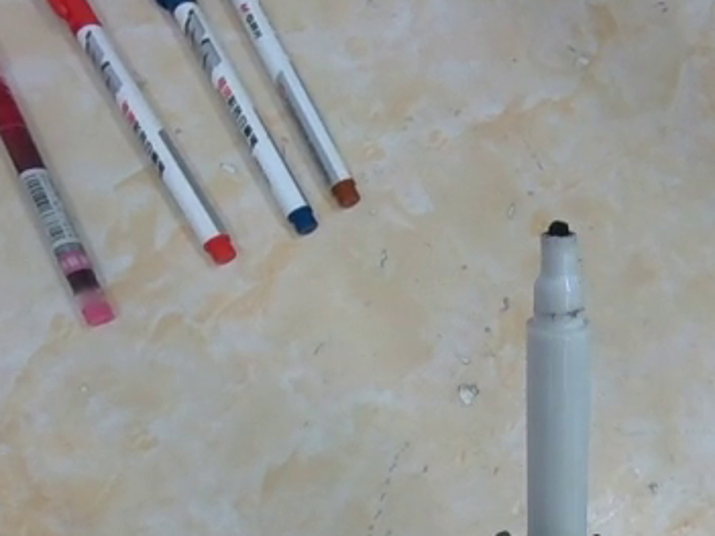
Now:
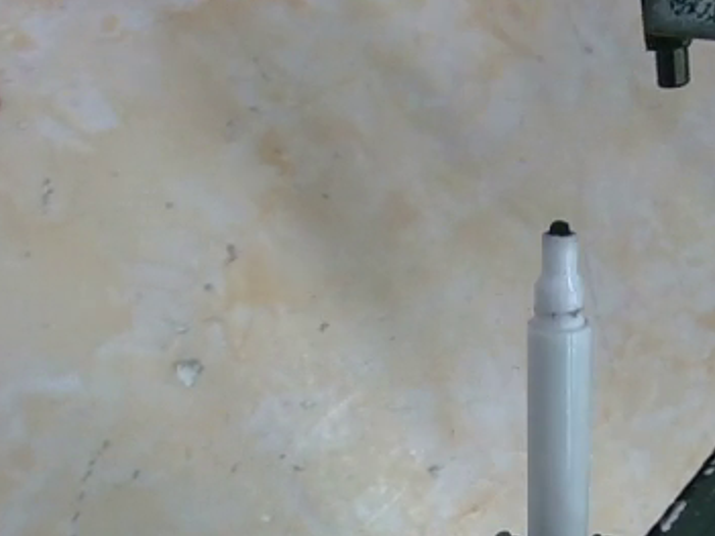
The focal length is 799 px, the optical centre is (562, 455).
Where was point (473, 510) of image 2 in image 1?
[685, 524]
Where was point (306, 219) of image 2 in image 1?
hidden
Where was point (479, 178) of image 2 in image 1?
[708, 243]
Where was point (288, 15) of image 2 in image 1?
[561, 119]
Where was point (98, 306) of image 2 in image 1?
[410, 342]
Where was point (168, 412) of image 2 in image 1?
[451, 424]
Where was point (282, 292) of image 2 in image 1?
hidden
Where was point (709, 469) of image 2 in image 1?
out of view
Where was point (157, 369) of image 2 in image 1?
[447, 391]
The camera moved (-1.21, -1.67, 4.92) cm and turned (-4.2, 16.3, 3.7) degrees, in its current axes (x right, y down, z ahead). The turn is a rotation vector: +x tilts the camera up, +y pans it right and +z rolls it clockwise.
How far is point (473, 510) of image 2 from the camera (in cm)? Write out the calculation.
In image 1: (685, 524)
Lens distortion: small
With the camera's turn undone = (685, 524) rotated by (4.2, -16.3, -3.7) degrees = (458, 464)
Parallax in y = 464 − 510 = -46 px
Pixels from centre = 464 − 455 = 9 px
Depth = (focal length × move down − pixels from centre × move ahead) ÷ parallax = (799 × (-1.67) − 9 × 4.92) ÷ (-46) = (-1334.33 − 44.28) ÷ (-46) = -1378.61 ÷ (-46) = 30.0 cm
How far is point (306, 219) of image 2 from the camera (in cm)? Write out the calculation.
In image 1: hidden, so can't triangulate
Estimated depth ≈ 28.0 cm
